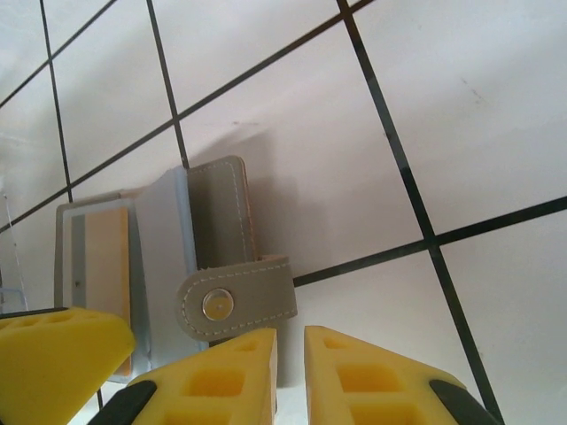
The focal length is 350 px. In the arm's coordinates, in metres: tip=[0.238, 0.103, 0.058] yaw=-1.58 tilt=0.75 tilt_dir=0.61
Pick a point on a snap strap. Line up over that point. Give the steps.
Snap strap: pixel (237, 305)
Spot straight below the gripper: (351, 317)
Error right in the picture ≈ -0.020 m
Error up in the picture ≈ 0.009 m
Picture right, in the arm's axes = (cos(yaw), sin(yaw)) = (cos(-1.58), sin(-1.58)) = (-0.009, -1.000)
Picture up, in the arm's axes = (-sin(yaw), cos(yaw)) = (1.000, -0.009)
Move = error right × picture right + error up × picture up = -0.020 × (-0.009, -1.000) + 0.009 × (1.000, -0.009) = (0.009, 0.020) m
Goal = tip + move = (0.238, 0.103) + (0.009, 0.020) = (0.247, 0.123) m
Length of the move = √(0.009² + 0.020²) = 0.022 m
Lined up before moving (within 0.02 m)? 0.022 ≥ 0.02, so no
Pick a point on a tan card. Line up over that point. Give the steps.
Tan card: pixel (108, 257)
Spot straight below the gripper: (351, 317)
Error right in the picture ≈ -0.125 m
Error up in the picture ≈ 0.026 m
Picture right, in the arm's axes = (cos(yaw), sin(yaw)) = (cos(-1.58), sin(-1.58)) = (-0.009, -1.000)
Picture up, in the arm's axes = (-sin(yaw), cos(yaw)) = (1.000, -0.009)
Move = error right × picture right + error up × picture up = -0.125 × (-0.009, -1.000) + 0.026 × (1.000, -0.009) = (0.027, 0.125) m
Goal = tip + move = (0.238, 0.103) + (0.027, 0.125) = (0.265, 0.228) m
Length of the move = √(0.027² + 0.125²) = 0.128 m
Lined up before moving (within 0.02 m)? 0.128 ≥ 0.02, so no
